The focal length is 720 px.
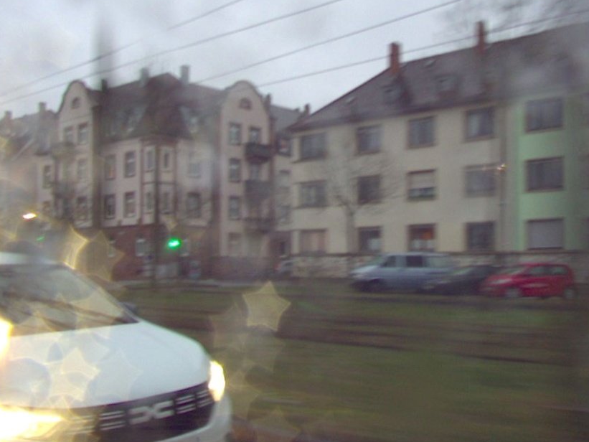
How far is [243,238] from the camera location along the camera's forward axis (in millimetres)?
66170

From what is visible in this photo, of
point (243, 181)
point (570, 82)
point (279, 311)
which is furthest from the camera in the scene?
point (243, 181)

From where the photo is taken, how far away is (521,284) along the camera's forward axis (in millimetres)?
27113

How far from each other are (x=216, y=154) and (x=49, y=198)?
18.5 meters

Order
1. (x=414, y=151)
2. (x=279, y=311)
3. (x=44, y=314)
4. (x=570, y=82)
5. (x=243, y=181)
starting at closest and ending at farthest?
(x=44, y=314), (x=279, y=311), (x=570, y=82), (x=414, y=151), (x=243, y=181)

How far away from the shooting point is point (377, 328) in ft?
43.1

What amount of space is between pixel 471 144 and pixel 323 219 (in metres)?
11.3

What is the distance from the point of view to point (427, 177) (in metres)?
42.5

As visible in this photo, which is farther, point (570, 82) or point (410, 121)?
point (410, 121)

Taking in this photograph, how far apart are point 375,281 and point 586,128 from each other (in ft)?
46.7

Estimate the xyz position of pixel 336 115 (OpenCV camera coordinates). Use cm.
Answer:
(283, -679, 4767)

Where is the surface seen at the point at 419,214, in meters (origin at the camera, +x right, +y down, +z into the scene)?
(7.46, -0.40, 42.62)

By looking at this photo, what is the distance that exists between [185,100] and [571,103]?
21832 millimetres

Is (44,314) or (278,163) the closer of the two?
(44,314)

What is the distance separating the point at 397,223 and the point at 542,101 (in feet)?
35.6

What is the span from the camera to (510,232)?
3878 cm

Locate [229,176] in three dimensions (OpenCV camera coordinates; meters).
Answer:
(-5.89, -3.88, 65.25)

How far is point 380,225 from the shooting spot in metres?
44.4

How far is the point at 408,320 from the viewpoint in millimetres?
15595

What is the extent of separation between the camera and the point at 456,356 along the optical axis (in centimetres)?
892

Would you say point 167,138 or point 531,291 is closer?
point 531,291

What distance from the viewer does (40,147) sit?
256ft

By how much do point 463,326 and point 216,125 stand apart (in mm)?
52452
